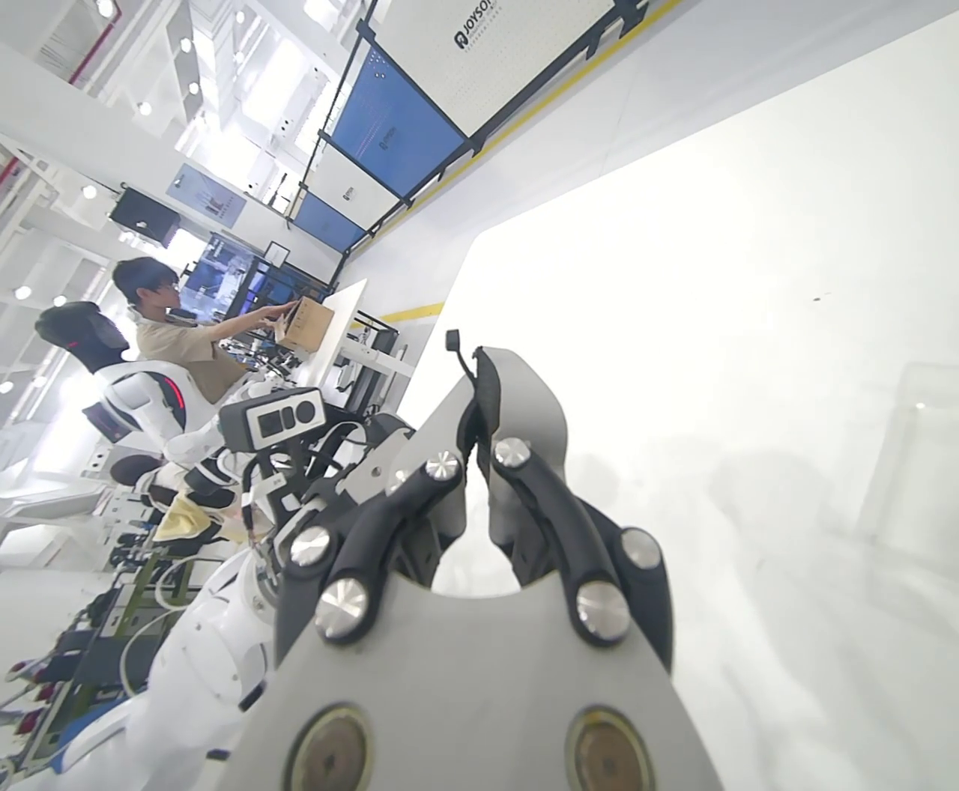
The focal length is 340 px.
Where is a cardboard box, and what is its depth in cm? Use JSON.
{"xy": [301, 330], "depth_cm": 162.2}
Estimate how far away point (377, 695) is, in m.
0.05
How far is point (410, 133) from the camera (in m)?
2.83
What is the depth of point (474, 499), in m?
0.40
